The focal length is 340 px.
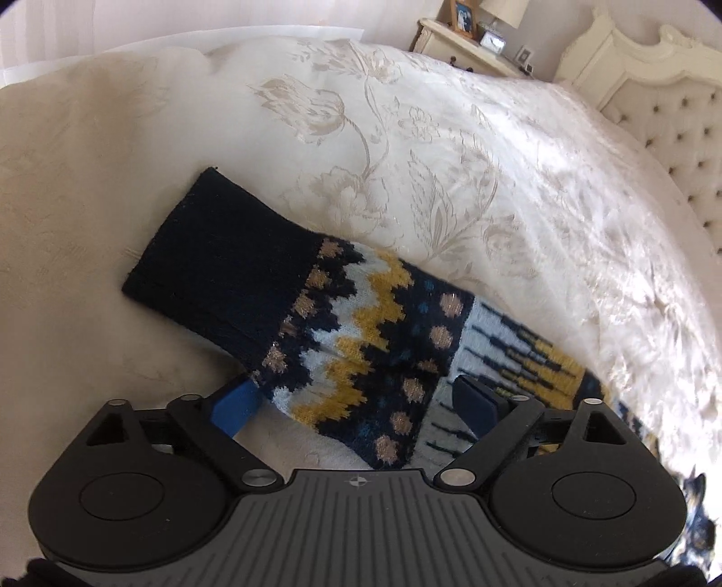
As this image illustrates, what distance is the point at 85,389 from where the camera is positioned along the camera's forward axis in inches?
4.07

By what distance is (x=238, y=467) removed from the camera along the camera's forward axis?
0.211 ft

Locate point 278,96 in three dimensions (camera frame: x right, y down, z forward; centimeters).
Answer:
(-7.0, -17.9, 24.7)

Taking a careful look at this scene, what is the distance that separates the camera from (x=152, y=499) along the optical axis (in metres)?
0.048

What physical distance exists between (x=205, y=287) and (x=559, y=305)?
302 mm

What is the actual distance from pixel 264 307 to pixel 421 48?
5.362 ft

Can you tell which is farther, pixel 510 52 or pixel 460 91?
pixel 510 52

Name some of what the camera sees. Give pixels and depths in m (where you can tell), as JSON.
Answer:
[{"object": "bedside table", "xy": [469, 49], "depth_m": 1.076}, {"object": "tufted headboard", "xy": [667, 104]}, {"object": "floral cream bedspread", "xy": [429, 158], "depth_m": 0.310}]

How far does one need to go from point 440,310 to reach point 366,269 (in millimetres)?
47

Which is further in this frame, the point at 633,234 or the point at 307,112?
the point at 633,234

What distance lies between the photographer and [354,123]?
0.916 ft

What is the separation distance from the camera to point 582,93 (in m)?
1.081

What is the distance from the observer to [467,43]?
1065 millimetres

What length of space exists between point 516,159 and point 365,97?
9.74 inches

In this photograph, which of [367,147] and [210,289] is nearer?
[210,289]

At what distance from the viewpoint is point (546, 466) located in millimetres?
59

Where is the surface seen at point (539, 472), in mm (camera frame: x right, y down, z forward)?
(38, 36, 58)

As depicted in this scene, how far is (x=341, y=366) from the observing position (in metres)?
0.150
